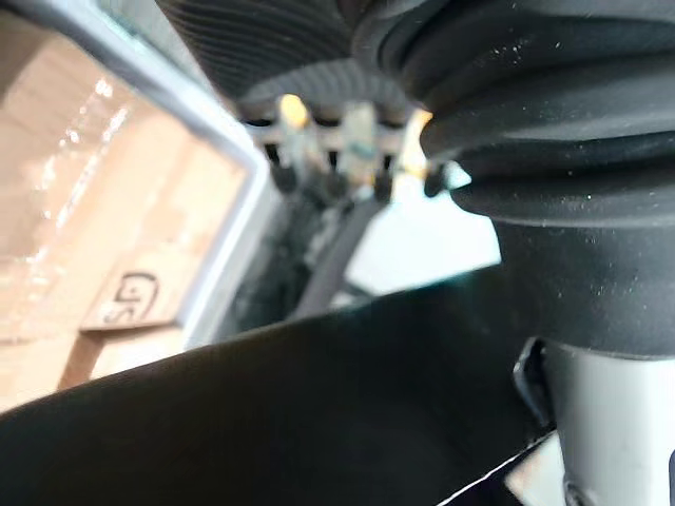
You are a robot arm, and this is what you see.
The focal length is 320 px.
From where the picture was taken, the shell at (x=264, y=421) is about 8 centimeters away.
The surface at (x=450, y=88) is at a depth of 6 centimeters.
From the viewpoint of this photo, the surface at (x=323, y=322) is 9 centimeters away.
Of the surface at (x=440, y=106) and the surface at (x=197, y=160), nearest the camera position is the surface at (x=440, y=106).
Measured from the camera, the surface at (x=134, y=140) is 31 centimeters away.
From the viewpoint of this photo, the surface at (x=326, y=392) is 9 centimeters away.
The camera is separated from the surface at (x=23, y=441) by 6 centimeters.
